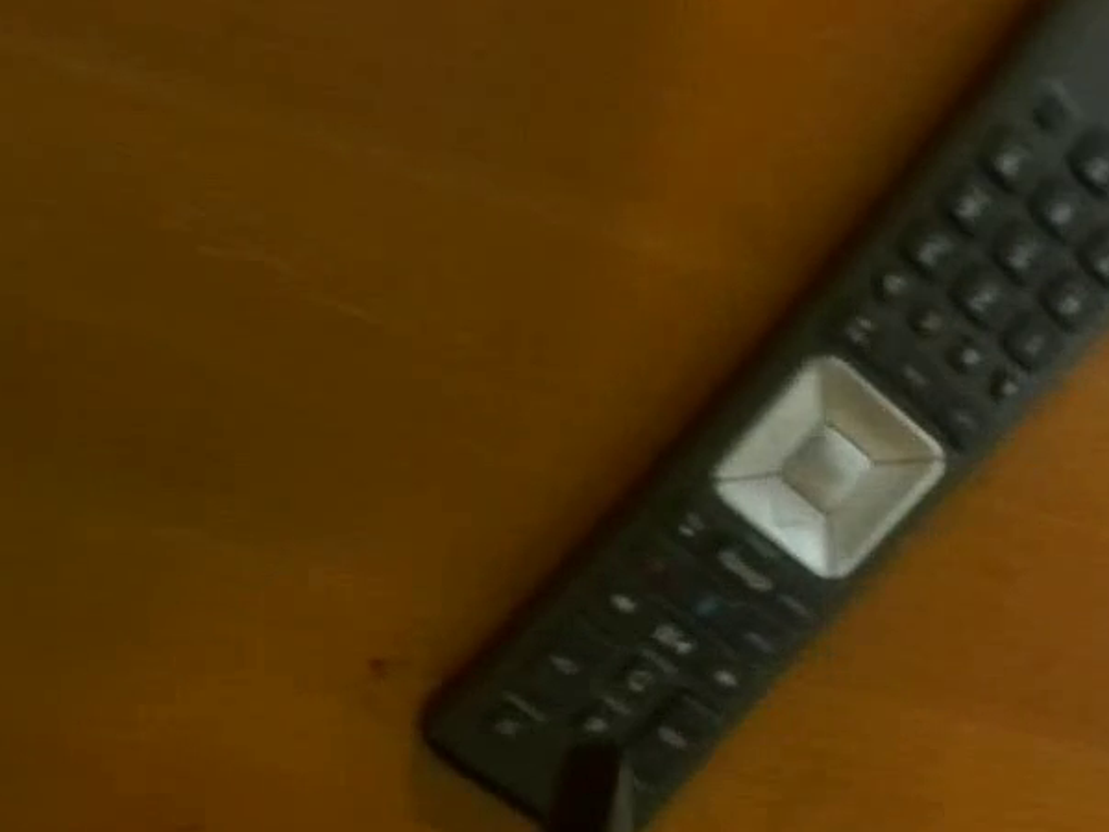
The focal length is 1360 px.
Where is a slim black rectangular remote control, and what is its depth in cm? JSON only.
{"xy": [1102, 150], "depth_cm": 23.6}
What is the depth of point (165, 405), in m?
0.254
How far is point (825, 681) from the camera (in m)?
0.292
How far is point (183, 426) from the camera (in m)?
0.256
